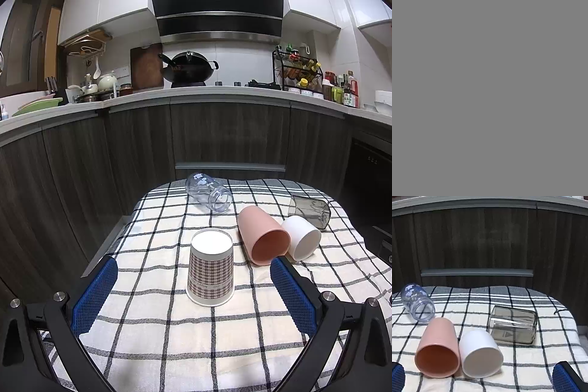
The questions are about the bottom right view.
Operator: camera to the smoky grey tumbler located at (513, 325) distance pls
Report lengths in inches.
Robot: About 14.1 inches.
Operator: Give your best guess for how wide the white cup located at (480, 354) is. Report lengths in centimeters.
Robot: That'd be about 6.2 centimeters.
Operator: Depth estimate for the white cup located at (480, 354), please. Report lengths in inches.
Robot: Roughly 10.9 inches from the viewpoint.
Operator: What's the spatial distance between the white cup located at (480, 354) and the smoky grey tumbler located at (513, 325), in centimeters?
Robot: Approximately 11.0 centimeters.
